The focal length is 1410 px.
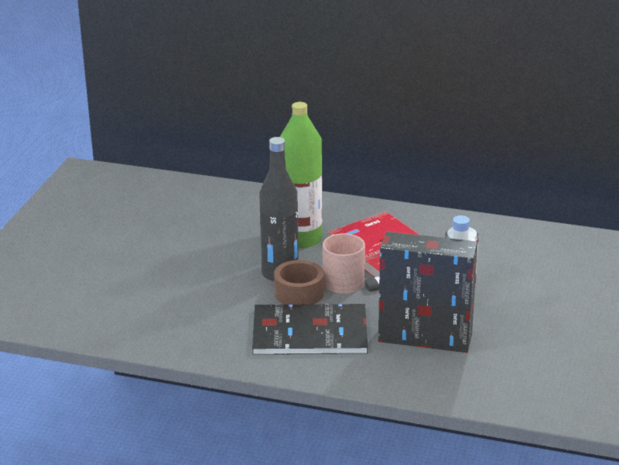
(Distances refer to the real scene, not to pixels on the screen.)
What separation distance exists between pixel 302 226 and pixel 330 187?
42.5 centimetres

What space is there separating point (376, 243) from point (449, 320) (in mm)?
372

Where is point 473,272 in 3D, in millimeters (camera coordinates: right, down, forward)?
(300, 73, 2579)

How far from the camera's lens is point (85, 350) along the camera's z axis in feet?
8.73

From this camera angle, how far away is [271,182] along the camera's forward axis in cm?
276.5

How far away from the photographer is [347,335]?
2.67 metres

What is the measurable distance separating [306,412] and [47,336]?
114.4 centimetres

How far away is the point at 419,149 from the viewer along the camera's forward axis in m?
3.23

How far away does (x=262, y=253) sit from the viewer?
9.355ft

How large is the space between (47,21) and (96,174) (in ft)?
9.59

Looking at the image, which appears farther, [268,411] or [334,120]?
[268,411]

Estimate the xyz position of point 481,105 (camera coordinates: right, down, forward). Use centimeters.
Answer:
(38.2, -28.1, 313.7)

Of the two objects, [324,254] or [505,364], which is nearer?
[505,364]

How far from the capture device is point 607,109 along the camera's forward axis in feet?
10.03

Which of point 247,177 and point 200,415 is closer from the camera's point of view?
point 247,177

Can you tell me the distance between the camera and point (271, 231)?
2803 mm

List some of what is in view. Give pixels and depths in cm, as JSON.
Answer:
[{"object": "plug", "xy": [372, 284], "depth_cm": 281.8}]

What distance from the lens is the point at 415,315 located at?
262.8 cm
